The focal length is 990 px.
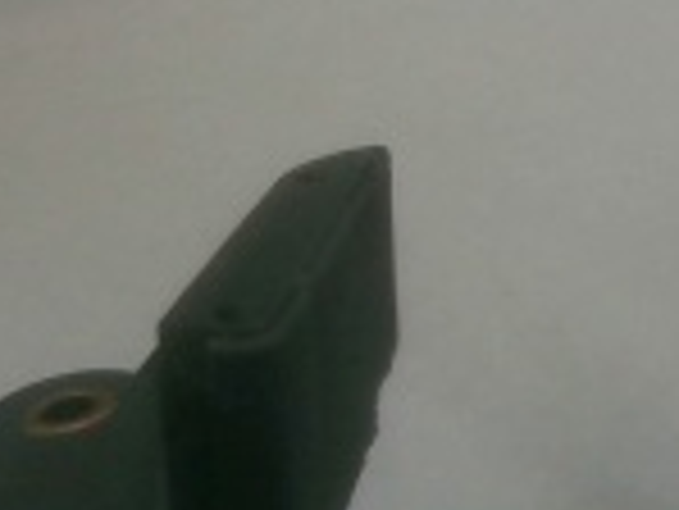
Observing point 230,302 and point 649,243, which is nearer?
point 230,302

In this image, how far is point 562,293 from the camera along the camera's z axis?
0.562 feet

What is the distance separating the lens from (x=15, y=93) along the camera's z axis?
0.773 feet

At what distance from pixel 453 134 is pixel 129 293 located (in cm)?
6.7

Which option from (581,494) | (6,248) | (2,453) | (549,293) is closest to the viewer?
(2,453)

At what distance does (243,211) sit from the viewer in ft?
0.65

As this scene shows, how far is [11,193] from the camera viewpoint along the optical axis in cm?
21.5

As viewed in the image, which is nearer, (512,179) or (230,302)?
(230,302)

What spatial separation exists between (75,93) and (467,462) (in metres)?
0.13

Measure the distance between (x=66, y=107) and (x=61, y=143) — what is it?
0.01 meters

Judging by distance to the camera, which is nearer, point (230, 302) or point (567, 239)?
point (230, 302)

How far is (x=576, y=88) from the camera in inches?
7.96

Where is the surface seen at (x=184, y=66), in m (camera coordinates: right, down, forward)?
(-0.033, -0.043, 0.231)

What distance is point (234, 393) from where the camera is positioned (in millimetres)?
73

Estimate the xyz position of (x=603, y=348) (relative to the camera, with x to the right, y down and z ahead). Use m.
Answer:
(0.044, 0.016, 0.163)

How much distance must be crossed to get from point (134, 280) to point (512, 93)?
0.08 meters

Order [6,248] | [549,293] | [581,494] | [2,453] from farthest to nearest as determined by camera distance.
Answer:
[6,248], [549,293], [581,494], [2,453]

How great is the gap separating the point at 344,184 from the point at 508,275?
0.09 metres

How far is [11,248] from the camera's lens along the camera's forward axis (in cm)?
20.5

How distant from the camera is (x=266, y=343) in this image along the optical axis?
0.07 metres

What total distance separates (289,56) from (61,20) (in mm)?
60

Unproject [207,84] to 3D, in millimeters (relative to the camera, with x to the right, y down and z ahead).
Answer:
(-28, -38, 225)

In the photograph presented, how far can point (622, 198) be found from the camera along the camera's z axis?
0.596ft
